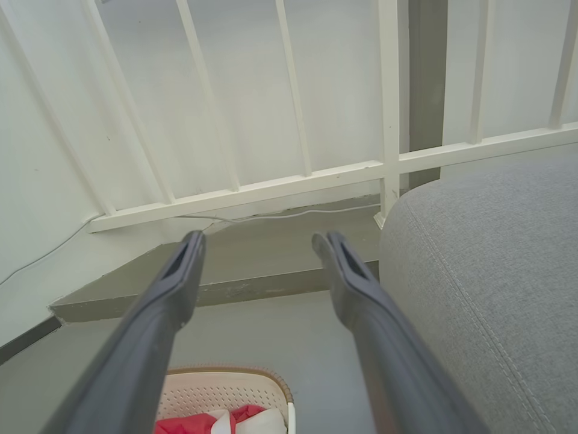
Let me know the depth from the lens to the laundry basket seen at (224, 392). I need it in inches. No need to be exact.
Approximately 19 inches.
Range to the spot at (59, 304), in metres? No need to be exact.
Approximately 0.79 metres.
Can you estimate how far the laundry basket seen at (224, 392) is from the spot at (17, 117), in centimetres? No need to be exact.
Approximately 79 centimetres.
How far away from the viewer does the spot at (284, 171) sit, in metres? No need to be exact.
Approximately 1.03 metres.
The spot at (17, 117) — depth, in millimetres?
Approximately 632 millimetres.
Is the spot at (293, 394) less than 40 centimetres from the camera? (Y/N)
N.
